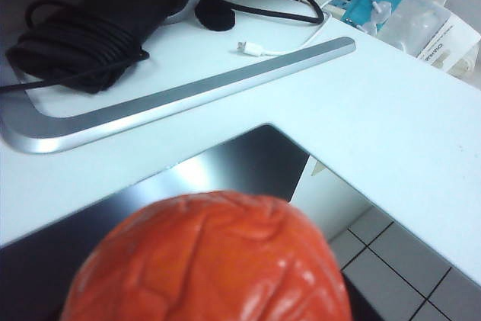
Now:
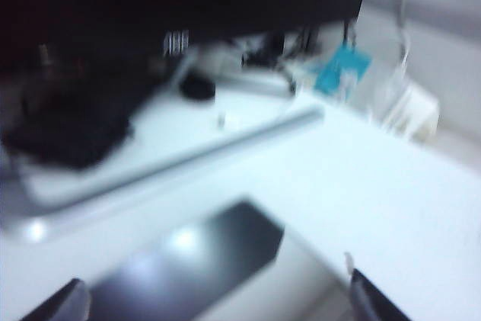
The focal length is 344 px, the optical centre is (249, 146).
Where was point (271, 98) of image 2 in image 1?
[295, 28]
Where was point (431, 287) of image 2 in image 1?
[471, 222]
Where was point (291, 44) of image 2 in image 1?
out of view
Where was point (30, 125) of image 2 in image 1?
[34, 35]
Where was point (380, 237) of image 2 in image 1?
[415, 171]
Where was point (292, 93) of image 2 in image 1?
[319, 24]
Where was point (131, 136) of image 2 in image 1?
[144, 58]
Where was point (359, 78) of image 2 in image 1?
[394, 11]
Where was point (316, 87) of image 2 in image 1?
[344, 21]
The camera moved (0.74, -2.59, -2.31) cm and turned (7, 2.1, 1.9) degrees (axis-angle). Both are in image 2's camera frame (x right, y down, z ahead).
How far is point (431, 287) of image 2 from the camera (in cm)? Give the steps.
Match in image 1: (471, 222)
Lens distortion: small
Without the rotation = (471, 222) rotated by (-7, -2.1, -1.9) degrees = (464, 258)
Disparity in x = 464 − 431 = 33 px
Pixels from centre = 464 − 249 = 215 px
Depth = (focal length × move right − pixels from centre × move ahead) / disparity = (344 × 0.74 − 215 × (-2.31)) / 33 = (254.56 − (-496.65)) / 33 = 751.21 / 33 = 22.8 cm
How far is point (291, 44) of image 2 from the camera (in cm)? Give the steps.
Match in image 1: out of view, so can't triangulate
Estimated depth ≈ 66.0 cm
